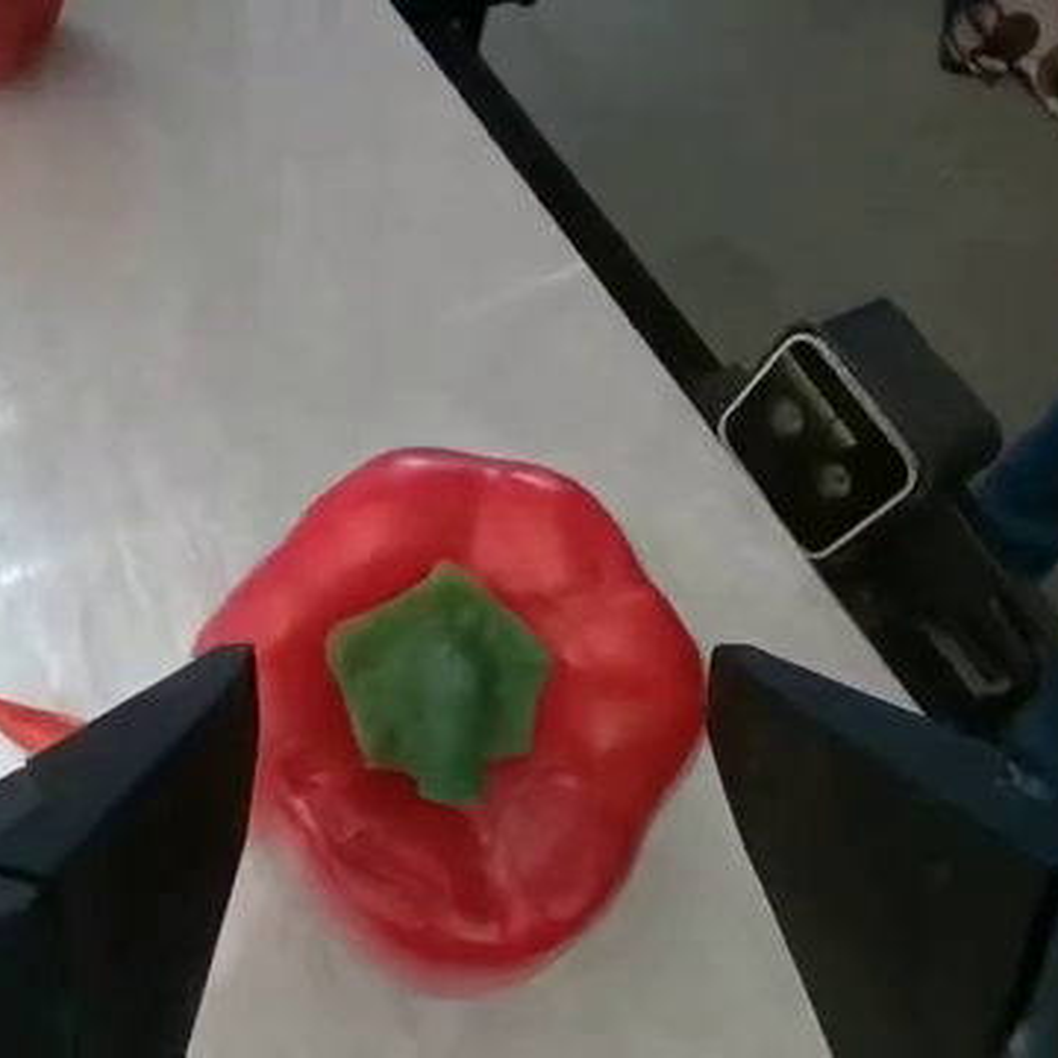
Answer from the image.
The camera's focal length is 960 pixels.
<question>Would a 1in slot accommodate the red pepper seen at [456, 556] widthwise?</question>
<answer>No.</answer>
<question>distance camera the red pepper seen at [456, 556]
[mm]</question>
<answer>The depth is 135mm.</answer>
